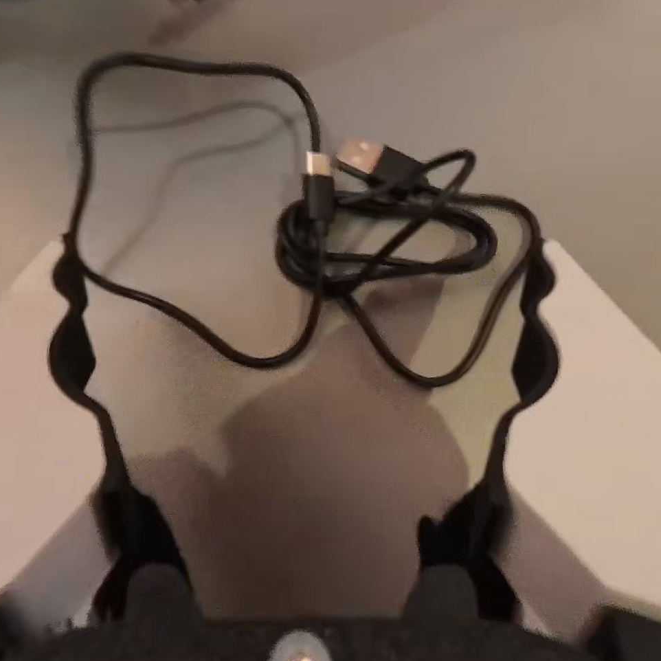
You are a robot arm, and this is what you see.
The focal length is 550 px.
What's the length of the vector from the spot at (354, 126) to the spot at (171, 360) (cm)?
Approx. 10.4cm

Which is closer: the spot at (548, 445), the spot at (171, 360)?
The spot at (548, 445)

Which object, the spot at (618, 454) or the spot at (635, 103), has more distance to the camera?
The spot at (635, 103)

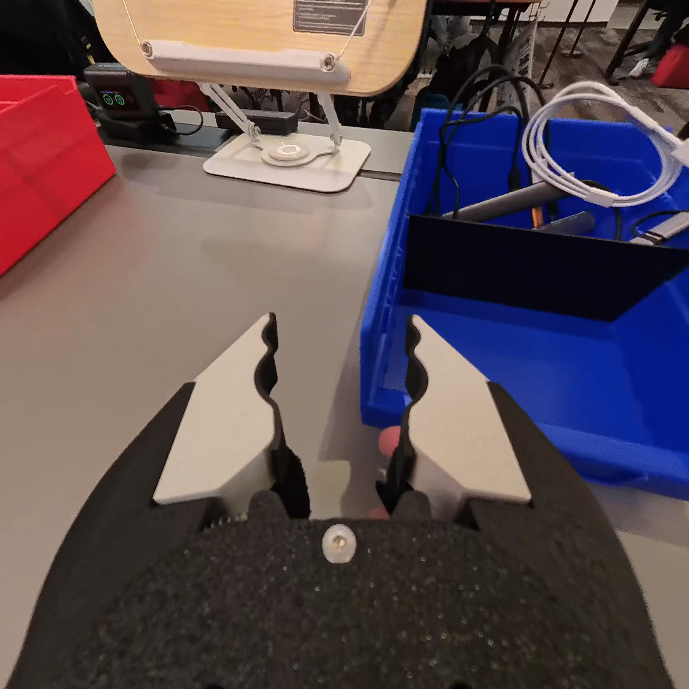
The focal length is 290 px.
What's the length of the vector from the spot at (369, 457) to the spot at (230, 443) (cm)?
Approx. 13.8cm

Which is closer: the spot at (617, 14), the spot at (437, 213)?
The spot at (437, 213)

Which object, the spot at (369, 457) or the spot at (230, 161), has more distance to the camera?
The spot at (230, 161)

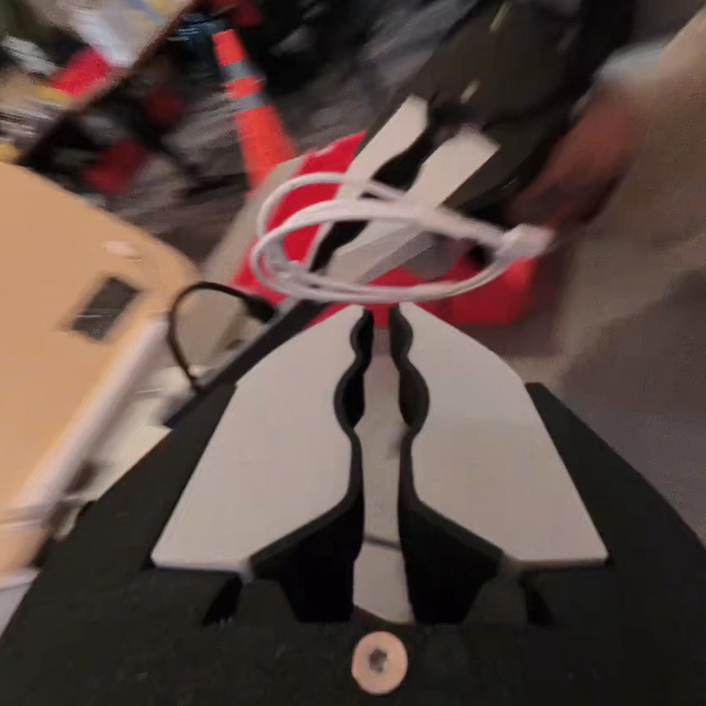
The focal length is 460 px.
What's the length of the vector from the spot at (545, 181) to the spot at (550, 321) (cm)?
Approx. 18.2cm

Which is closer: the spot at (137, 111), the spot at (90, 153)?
The spot at (137, 111)

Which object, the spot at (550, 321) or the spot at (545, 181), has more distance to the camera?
The spot at (550, 321)

